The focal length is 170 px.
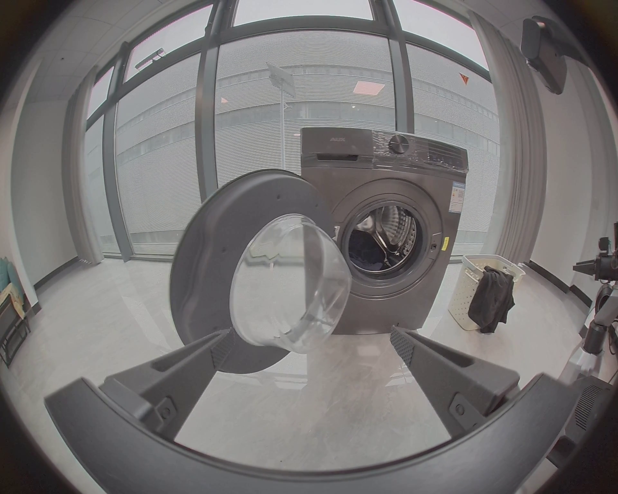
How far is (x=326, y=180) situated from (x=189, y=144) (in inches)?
47.72

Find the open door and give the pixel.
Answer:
[258, 270]

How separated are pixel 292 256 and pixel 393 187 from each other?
39.9cm

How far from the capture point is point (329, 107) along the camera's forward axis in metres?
0.964

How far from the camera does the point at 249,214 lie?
0.236 meters

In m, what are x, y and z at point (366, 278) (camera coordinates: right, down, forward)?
(0.219, 0.123, 0.607)

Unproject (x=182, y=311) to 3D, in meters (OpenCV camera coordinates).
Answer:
(-0.166, 0.085, 0.179)

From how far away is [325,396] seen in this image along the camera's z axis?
46.8 centimetres

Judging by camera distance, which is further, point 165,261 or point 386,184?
point 165,261

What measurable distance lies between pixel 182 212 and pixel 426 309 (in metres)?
1.806

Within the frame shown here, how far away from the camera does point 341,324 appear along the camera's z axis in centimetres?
69.7

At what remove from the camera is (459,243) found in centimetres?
131.4

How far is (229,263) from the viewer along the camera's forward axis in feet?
0.732

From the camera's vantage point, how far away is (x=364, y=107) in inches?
37.26

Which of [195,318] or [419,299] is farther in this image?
[419,299]

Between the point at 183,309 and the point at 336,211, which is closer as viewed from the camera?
the point at 183,309

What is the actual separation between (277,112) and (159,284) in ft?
5.283

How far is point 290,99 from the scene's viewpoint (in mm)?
953
